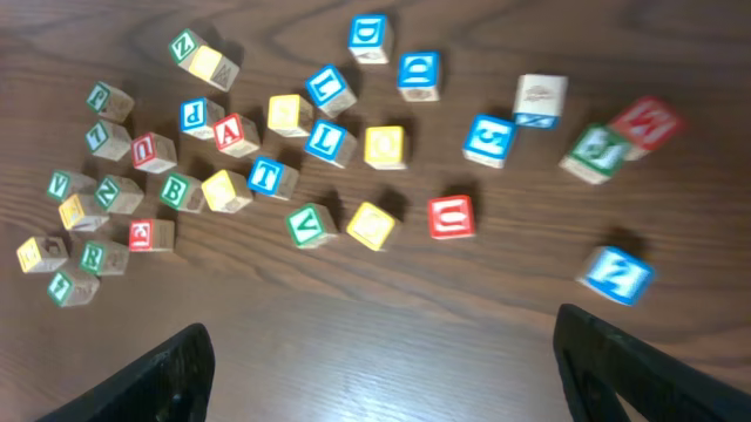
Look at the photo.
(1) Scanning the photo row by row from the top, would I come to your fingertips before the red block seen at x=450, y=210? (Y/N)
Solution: N
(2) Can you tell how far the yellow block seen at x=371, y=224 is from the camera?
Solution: 308 millimeters
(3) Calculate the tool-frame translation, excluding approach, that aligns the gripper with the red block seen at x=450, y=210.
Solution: right: 58 millimeters; down: 50 millimeters
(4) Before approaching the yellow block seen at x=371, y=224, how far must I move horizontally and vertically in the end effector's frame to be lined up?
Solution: left: 2 millimeters; down: 68 millimeters
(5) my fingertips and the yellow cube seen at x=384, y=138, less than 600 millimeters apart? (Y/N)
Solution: Y
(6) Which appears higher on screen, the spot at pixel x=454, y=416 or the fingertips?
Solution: the fingertips
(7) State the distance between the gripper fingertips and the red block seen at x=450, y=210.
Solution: 207 millimeters
